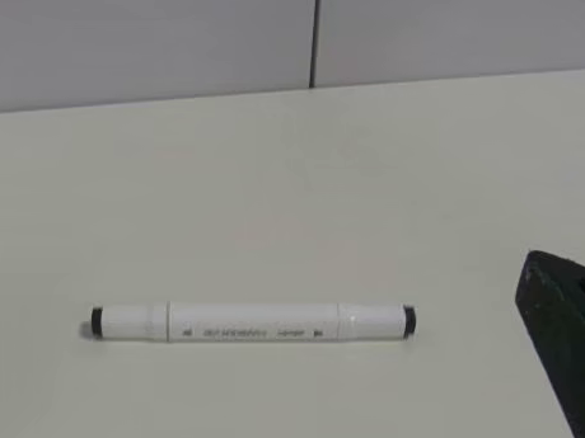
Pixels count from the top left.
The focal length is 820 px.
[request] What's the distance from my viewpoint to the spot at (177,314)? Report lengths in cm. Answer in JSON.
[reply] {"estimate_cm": 37.9}
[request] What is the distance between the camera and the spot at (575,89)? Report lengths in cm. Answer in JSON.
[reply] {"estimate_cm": 62.7}
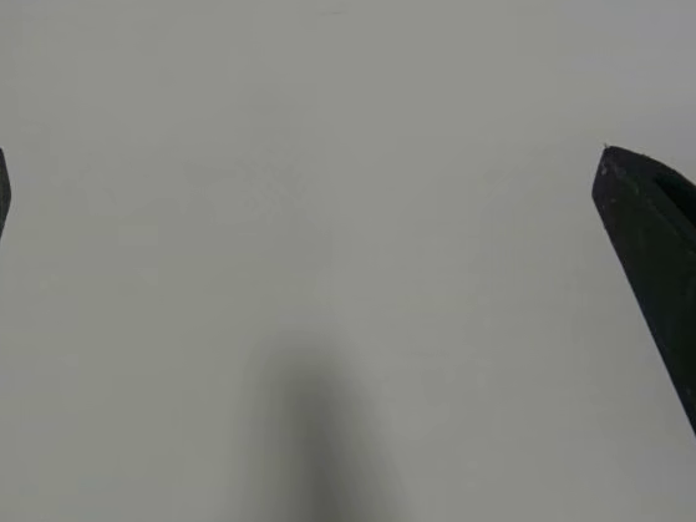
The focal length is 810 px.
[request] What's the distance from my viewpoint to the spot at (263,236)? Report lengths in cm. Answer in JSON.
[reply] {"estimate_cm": 23.3}
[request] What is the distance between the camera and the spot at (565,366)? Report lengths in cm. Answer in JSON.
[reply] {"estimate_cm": 21.5}
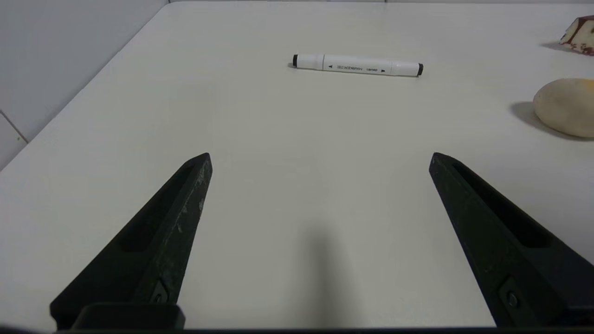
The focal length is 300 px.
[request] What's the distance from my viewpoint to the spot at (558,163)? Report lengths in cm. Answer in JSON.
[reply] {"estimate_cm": 24.8}
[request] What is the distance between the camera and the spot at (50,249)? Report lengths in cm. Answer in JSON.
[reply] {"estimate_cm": 19.6}
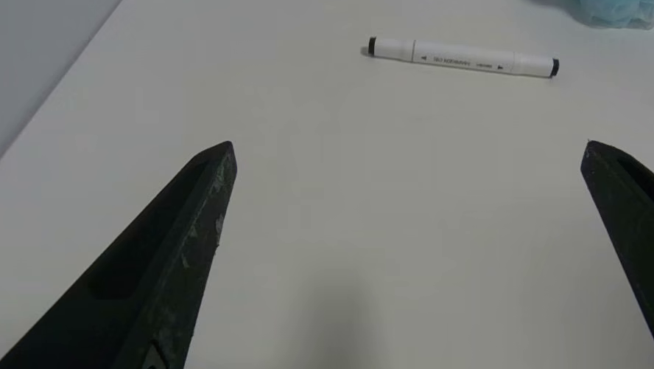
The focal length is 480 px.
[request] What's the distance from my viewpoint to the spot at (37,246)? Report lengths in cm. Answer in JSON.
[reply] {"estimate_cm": 28.2}
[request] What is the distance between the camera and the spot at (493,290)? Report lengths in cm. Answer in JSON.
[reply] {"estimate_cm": 25.0}
